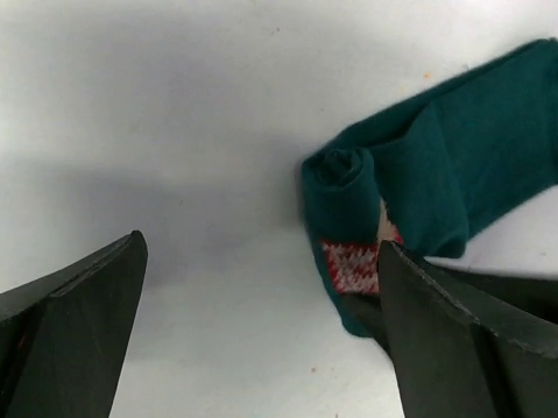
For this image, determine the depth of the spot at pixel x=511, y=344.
0.067 m

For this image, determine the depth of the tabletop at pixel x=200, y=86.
0.160 m

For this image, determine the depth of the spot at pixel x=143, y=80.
0.152 m

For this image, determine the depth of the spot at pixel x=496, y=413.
0.070 m

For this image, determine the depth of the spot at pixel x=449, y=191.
0.213 m

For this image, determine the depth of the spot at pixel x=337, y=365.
0.246 m

